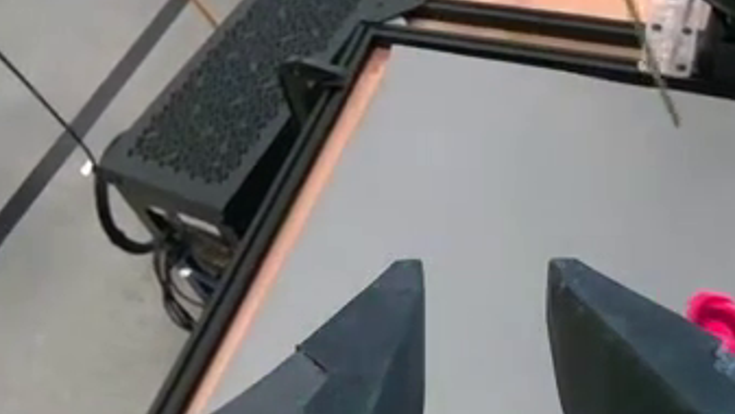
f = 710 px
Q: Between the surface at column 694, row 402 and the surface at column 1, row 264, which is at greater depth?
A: the surface at column 1, row 264
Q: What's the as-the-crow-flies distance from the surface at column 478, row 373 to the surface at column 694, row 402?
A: 19.7 inches
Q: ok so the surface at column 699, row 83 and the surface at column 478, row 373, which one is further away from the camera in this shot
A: the surface at column 699, row 83
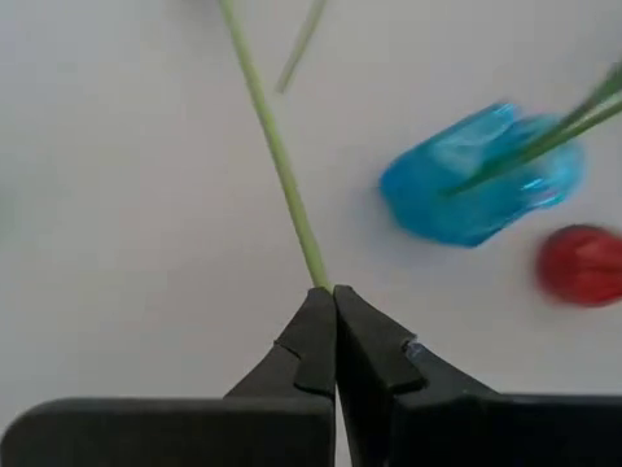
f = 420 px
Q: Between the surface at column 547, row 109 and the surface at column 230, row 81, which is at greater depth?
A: the surface at column 547, row 109
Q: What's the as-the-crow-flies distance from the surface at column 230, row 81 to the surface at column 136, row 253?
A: 5.4 inches
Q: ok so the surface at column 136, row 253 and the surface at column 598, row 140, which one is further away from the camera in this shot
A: the surface at column 598, row 140
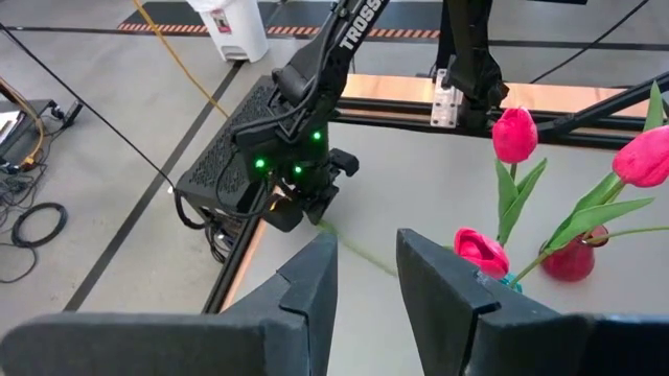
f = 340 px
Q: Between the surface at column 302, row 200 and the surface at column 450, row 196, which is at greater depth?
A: the surface at column 450, row 196
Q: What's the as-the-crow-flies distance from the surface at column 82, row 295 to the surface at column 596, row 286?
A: 74.1 inches
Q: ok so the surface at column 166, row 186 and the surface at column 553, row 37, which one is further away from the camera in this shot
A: the surface at column 553, row 37
